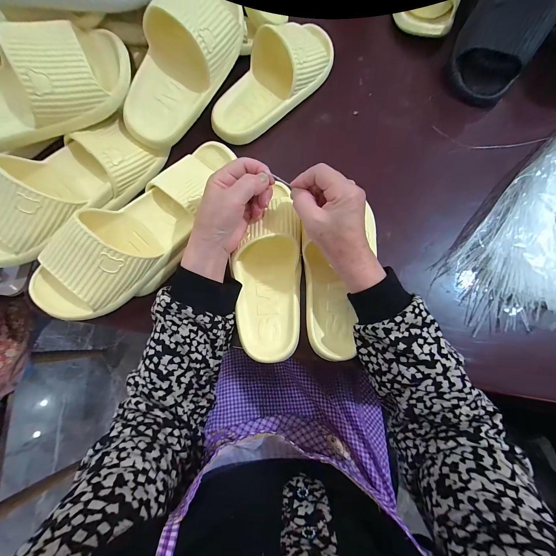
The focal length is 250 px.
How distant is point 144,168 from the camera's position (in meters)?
0.390

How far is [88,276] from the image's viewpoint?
0.295 metres

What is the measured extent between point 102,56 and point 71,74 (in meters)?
0.066

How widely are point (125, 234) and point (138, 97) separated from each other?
0.654 ft

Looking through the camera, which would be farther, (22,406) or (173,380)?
(22,406)

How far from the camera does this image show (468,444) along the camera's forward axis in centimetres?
23.7

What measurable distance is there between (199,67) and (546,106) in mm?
570

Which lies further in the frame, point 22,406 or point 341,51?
point 22,406

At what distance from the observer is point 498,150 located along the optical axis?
1.280 ft

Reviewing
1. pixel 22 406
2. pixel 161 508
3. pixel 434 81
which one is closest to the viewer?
pixel 161 508

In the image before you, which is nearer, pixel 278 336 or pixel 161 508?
pixel 161 508

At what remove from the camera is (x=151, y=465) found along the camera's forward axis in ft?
0.757

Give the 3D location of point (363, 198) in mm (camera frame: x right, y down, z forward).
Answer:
(89, -83, 263)

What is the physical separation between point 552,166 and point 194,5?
0.534 meters

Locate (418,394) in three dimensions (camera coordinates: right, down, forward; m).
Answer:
(0.151, 0.125, 0.272)

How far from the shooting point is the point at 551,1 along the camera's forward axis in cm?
35.0

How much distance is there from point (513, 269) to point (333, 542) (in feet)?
1.235

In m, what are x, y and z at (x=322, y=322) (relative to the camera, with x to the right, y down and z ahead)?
(0.059, 0.060, 0.336)

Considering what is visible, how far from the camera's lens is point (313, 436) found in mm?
433

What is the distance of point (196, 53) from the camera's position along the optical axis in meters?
0.338

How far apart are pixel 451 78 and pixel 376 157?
184 millimetres

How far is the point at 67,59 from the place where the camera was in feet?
1.009

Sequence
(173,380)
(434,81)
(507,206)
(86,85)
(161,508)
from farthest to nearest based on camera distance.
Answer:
(434,81) → (507,206) → (86,85) → (173,380) → (161,508)
